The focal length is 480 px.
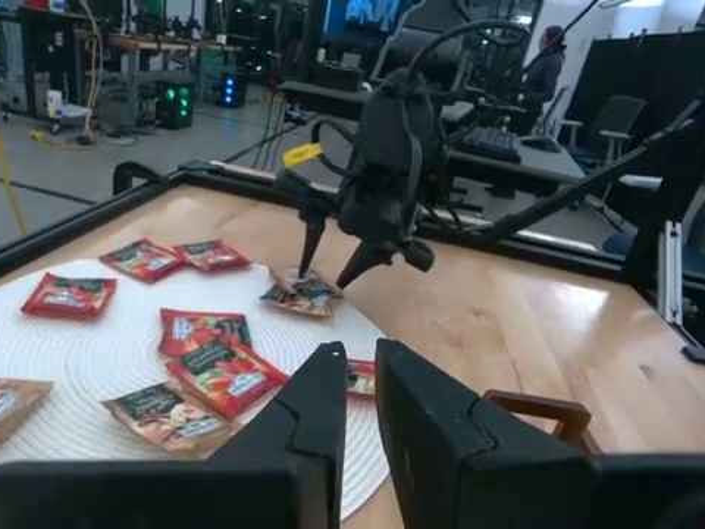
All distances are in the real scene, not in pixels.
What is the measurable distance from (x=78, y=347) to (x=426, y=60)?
0.385 meters

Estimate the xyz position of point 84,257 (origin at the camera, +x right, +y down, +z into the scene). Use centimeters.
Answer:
(-29.0, -0.7, 48.9)

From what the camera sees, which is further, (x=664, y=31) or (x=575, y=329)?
(x=664, y=31)

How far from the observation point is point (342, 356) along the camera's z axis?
94mm

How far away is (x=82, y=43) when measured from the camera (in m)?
4.028

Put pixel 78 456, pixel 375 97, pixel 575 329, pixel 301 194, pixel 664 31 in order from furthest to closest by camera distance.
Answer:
pixel 664 31 > pixel 575 329 > pixel 301 194 > pixel 375 97 > pixel 78 456

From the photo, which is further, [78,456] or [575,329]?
[575,329]

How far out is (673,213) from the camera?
0.703m

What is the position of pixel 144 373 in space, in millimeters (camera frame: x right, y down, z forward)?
(-158, 83, 346)

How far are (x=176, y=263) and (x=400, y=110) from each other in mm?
288

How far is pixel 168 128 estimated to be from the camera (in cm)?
467.1

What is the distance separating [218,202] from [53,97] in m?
4.456

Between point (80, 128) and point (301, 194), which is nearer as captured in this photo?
point (301, 194)

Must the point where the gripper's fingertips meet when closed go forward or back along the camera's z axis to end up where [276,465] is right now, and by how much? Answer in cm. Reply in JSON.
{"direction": "back", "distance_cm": 7.5}

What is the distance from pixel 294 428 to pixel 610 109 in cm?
444.7

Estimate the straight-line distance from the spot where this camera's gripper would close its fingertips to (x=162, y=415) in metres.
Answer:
0.239

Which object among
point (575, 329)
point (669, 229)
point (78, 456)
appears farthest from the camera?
point (669, 229)

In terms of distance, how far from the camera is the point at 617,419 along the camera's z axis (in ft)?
1.388

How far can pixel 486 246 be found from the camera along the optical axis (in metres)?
0.755

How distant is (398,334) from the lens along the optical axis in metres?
0.478

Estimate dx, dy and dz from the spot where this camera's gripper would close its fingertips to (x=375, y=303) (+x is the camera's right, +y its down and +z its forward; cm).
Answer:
(2.3, 2.2, 41.6)

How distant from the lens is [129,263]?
1.608 ft

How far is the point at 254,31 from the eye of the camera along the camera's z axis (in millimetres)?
4667

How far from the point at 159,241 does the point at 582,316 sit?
0.524 m

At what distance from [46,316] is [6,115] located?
201.44 inches

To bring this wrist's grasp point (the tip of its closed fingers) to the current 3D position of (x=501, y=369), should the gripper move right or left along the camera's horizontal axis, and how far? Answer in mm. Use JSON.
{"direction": "right", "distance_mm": 138}

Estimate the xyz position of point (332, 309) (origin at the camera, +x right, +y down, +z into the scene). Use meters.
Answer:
(-0.022, 0.047, 0.494)
